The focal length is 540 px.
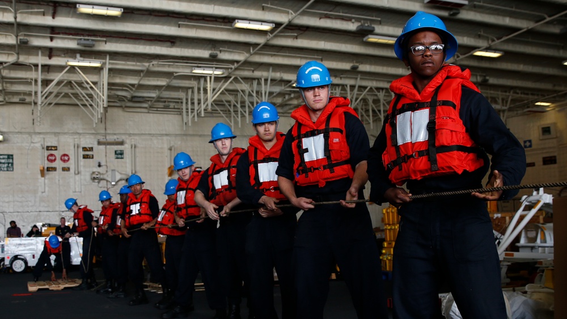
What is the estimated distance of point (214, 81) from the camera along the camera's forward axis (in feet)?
68.7

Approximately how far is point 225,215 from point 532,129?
23275 mm

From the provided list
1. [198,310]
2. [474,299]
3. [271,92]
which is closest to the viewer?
[474,299]

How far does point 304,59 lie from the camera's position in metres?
18.4

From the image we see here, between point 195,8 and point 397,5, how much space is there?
515cm

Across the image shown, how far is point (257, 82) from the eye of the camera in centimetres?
2131

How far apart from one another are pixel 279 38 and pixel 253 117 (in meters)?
11.2

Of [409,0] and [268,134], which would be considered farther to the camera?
[409,0]

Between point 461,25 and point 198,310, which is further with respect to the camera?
point 461,25

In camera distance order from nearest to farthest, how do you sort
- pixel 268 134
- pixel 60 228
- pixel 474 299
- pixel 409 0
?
pixel 474 299 < pixel 268 134 < pixel 409 0 < pixel 60 228

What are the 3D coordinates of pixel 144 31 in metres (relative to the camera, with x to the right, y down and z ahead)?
(-3.86, -3.57, 14.98)

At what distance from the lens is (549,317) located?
5340 millimetres

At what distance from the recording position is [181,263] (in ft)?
24.0

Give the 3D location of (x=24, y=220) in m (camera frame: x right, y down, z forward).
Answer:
(-10.78, 2.54, 22.36)

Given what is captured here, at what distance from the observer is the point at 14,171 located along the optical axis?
73.4ft

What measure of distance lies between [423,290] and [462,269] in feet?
0.84

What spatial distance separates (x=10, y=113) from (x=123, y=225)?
49.1ft

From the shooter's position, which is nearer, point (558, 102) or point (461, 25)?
point (461, 25)

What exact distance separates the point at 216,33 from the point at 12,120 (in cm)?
1169

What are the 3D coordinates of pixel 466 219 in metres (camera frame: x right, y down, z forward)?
(0.88, 0.29, 2.59)

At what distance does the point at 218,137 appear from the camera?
6781 millimetres

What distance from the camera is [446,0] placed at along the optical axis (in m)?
13.7

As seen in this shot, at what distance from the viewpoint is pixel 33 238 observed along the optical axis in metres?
18.4
